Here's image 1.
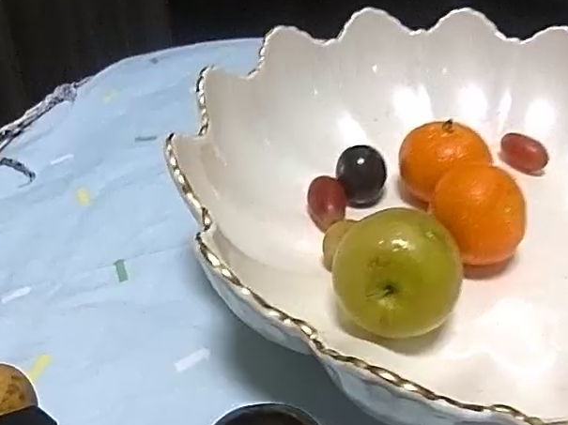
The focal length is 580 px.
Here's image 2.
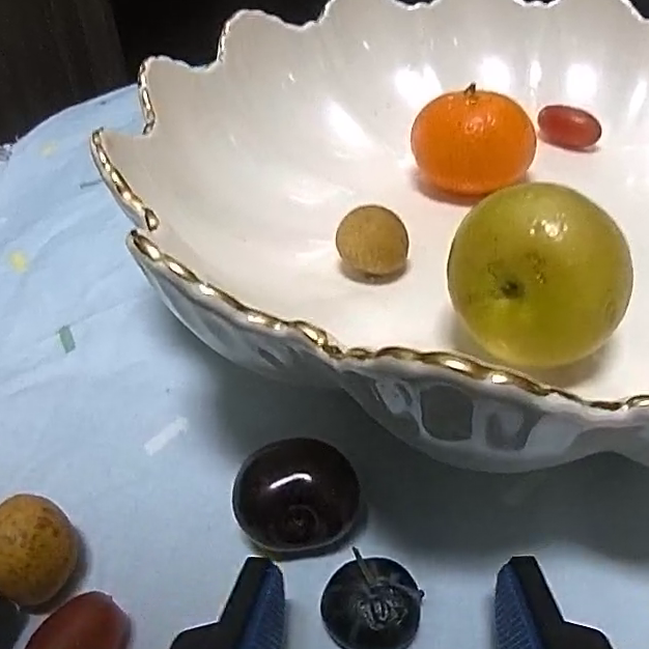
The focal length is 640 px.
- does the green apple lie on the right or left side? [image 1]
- Right.
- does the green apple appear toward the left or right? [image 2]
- Right.
